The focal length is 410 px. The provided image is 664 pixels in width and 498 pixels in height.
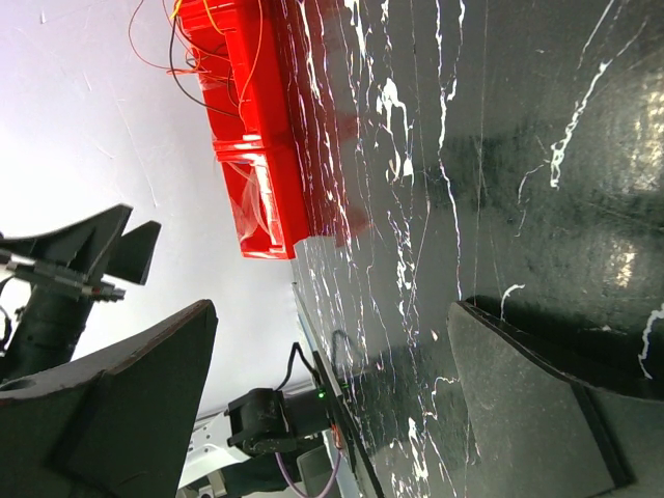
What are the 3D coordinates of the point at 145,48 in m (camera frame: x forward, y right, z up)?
(0.622, -0.295, 0.318)

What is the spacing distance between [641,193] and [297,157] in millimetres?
374

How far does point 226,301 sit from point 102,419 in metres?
0.790

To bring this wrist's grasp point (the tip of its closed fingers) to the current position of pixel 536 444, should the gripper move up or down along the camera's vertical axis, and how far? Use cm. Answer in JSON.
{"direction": "down", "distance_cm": 2.0}

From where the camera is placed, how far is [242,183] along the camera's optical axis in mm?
561

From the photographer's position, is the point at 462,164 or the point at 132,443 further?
the point at 462,164

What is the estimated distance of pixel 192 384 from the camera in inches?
4.86

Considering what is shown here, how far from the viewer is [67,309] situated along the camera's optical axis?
0.403 metres

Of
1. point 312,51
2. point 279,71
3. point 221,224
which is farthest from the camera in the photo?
point 221,224

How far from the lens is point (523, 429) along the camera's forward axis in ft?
0.292

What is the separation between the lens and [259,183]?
420 millimetres

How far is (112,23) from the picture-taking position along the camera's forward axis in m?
0.598

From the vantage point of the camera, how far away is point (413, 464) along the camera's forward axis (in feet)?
0.876

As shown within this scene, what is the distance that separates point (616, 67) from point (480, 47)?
0.041 metres

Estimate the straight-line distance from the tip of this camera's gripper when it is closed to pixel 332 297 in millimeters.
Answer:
273

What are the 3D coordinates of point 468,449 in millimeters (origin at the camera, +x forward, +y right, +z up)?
(174, 57, -85)

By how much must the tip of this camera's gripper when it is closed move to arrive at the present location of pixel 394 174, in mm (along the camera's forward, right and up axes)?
(30, 28, 54)

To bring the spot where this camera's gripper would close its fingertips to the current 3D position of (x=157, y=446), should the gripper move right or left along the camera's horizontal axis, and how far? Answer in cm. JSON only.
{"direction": "left", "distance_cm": 4.3}

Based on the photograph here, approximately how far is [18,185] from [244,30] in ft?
1.769

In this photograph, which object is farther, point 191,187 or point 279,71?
point 191,187

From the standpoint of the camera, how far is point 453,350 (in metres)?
0.141

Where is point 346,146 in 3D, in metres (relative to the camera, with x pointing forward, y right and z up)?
(0.240, 0.006, 0.063)

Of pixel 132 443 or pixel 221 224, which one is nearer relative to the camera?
pixel 132 443

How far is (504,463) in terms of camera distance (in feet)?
0.325

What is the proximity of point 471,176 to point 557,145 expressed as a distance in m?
0.036

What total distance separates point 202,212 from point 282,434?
413 mm

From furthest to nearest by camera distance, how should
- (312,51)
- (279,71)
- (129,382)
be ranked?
(279,71) > (312,51) > (129,382)
